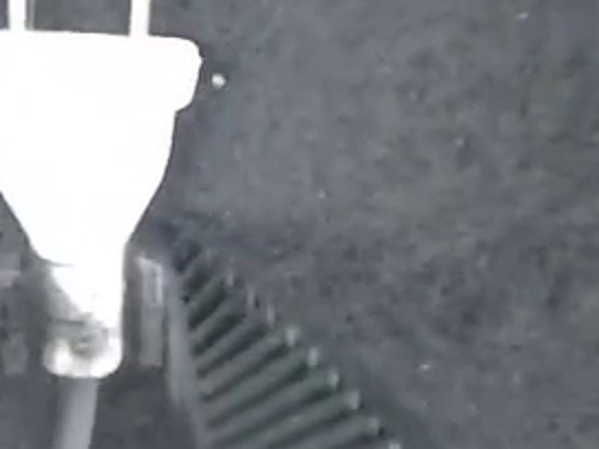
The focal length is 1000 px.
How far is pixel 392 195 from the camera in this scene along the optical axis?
0.409 feet

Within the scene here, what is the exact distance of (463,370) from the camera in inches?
5.44

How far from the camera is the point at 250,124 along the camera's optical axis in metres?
0.12

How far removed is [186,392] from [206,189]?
0.091 feet

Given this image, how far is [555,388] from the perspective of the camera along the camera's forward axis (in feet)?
0.47

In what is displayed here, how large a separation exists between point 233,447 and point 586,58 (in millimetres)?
61

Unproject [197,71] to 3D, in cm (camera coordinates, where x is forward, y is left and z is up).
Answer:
(11.1, 1.1, 1.7)

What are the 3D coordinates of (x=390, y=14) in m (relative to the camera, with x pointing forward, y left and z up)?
(0.114, -0.010, 0.024)

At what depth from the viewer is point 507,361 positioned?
139mm

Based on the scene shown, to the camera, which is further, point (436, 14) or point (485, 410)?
point (485, 410)

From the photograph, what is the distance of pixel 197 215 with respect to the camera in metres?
0.12

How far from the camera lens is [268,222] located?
0.405 feet

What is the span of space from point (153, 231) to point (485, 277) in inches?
1.68

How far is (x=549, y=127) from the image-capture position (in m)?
0.12

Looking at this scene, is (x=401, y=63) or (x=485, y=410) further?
(x=485, y=410)

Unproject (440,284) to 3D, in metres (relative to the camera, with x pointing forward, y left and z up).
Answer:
(0.132, -0.017, -0.007)

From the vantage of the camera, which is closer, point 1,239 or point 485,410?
point 1,239

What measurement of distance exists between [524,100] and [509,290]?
0.03 m

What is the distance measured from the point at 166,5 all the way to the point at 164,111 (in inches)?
0.47

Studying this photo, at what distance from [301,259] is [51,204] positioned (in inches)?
1.30

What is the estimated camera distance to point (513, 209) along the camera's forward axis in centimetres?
12.8
